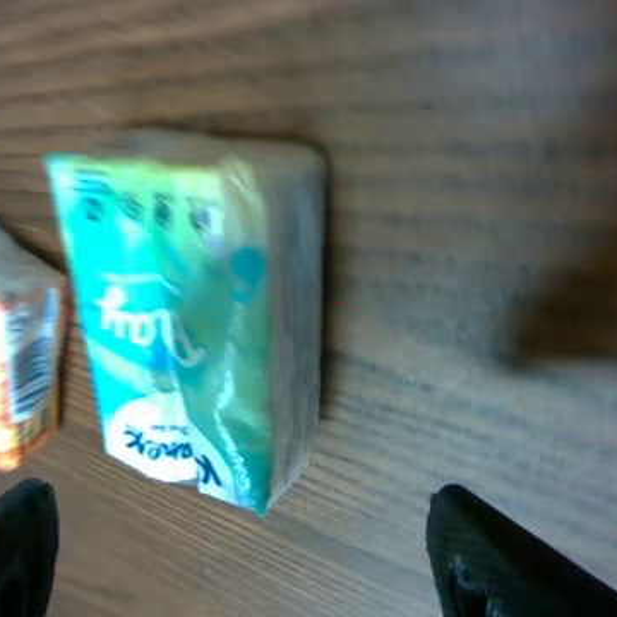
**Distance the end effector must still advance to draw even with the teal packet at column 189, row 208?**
Still 0.8 inches.

